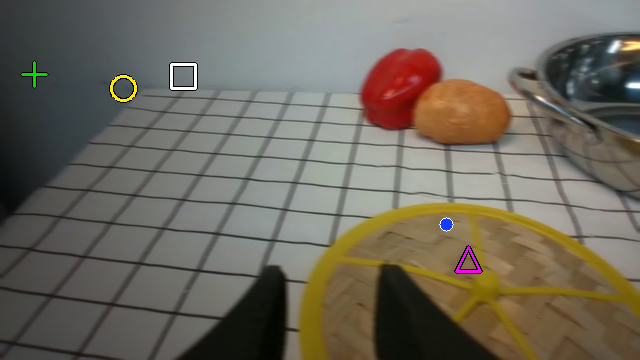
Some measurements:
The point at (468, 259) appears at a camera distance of 0.299 m.
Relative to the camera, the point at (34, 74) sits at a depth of 0.638 m.
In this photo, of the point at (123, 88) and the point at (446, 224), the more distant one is the point at (123, 88).
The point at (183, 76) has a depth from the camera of 0.610 m.
